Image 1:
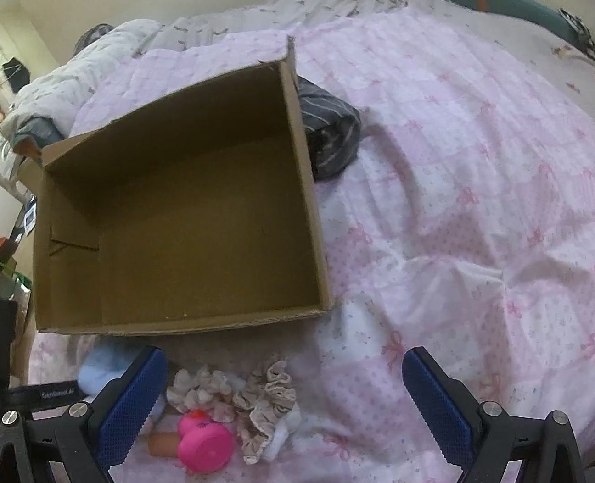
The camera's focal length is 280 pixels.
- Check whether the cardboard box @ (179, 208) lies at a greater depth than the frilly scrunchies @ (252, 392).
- yes
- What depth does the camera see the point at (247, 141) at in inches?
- 11.2 in
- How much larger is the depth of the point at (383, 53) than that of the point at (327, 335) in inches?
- 10.7 in
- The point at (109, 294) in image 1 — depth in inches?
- 11.0 in
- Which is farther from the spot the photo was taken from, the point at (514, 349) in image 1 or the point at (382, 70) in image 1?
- the point at (382, 70) in image 1
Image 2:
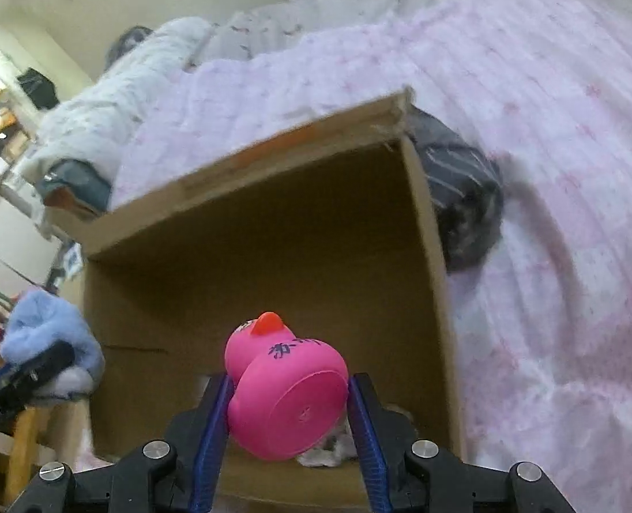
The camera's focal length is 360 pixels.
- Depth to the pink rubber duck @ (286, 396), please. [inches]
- 3.9 in
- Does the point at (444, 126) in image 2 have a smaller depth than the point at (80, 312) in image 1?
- no
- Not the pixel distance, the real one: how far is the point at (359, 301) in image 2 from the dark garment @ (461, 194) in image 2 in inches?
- 4.6 in
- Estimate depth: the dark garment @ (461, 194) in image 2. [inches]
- 10.1 in
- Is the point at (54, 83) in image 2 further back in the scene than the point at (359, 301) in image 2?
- yes
